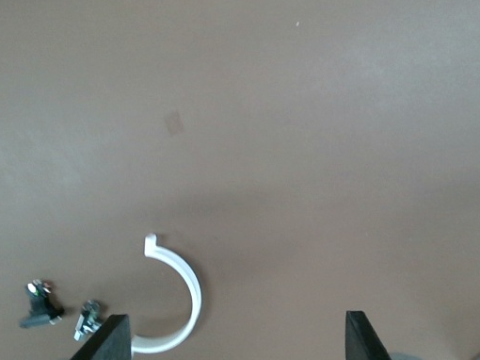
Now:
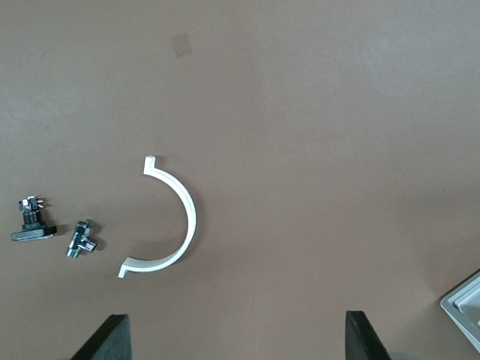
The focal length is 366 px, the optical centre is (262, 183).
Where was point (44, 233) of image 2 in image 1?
[51, 317]
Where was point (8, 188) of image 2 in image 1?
[15, 274]
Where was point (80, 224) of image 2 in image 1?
[85, 307]
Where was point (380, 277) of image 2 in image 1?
[398, 345]
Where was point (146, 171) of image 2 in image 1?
[147, 253]
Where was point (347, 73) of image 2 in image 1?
[345, 138]
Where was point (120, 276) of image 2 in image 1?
hidden
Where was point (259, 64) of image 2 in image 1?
[253, 137]
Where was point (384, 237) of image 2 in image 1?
[398, 304]
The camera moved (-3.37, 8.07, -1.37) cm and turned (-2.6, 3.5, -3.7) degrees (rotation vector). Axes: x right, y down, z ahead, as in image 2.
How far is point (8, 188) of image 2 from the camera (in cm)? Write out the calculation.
Same point in image 1: (15, 274)
Lens distortion: small
Corrected for the turn = (15, 274) rotated by (2.6, -3.5, 3.7) degrees = (-22, 243)
Shift in y = 243 - 188 = 55 px
Pixels from centre = 243 - 183 = 60 px
Depth = (focal length * move down - pixels from centre * move ahead) / shift = (366 * 8.07 - 60 * (-1.37)) / 55 = (2953.62 - (-82.2)) / 55 = 3035.82 / 55 = 55.2 cm
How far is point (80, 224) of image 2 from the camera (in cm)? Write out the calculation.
Same point in image 1: (85, 307)
Lens distortion: small
Corrected for the turn = (85, 307) rotated by (2.6, -3.5, 3.7) degrees = (52, 280)
Shift in y = 280 - 224 = 56 px
Pixels from centre = 280 - 183 = 97 px
Depth = (focal length * move down - pixels from centre * move ahead) / shift = (366 * 8.07 - 97 * (-1.37)) / 56 = (2953.62 - (-132.89)) / 56 = 3086.51 / 56 = 55.1 cm
